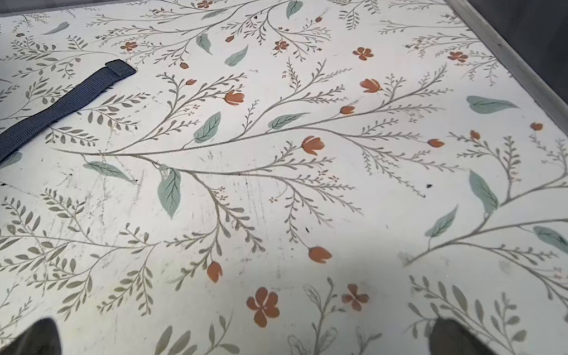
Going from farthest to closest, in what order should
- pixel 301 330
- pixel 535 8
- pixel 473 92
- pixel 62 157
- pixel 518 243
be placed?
pixel 535 8 → pixel 473 92 → pixel 62 157 → pixel 518 243 → pixel 301 330

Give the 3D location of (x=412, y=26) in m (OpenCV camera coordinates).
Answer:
(0.115, -0.129, 0.340)

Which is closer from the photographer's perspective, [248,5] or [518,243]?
[518,243]

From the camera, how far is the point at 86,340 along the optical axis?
0.613 ft

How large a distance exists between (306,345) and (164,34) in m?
0.280

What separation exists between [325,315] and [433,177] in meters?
0.107

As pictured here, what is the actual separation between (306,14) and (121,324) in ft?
0.954

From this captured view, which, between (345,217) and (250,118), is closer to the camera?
(345,217)

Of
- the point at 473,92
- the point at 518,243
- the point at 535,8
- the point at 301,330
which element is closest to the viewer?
the point at 301,330

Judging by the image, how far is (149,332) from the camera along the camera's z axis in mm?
190

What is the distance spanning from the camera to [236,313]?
7.71 inches

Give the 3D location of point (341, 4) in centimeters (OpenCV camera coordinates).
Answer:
(5.6, -16.1, 36.3)

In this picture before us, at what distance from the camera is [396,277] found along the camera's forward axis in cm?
20.8

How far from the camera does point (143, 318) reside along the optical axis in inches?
7.61

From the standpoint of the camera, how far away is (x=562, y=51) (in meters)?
0.338

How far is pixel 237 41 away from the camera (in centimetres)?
33.1

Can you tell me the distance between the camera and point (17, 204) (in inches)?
9.09

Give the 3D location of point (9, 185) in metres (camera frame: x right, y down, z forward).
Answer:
(-0.185, 0.005, 0.239)

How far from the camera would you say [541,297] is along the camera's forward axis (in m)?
0.203

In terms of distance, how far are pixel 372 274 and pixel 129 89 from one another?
8.82 inches

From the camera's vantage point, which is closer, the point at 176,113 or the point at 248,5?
the point at 176,113

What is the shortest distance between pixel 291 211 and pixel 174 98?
0.132 metres

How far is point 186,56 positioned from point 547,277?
284 millimetres
